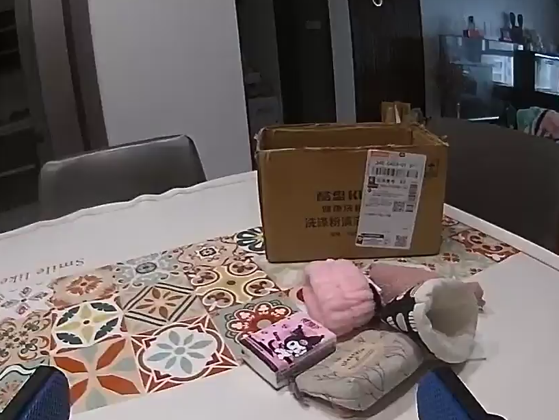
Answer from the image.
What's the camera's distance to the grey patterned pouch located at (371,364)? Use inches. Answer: Around 12.4 in
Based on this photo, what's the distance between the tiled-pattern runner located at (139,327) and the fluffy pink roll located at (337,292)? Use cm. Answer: Around 21.6 cm
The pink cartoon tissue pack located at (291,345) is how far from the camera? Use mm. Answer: Around 354 mm
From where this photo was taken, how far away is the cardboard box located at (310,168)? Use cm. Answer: Around 48.1 cm
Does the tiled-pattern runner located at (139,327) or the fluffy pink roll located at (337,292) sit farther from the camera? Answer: The tiled-pattern runner
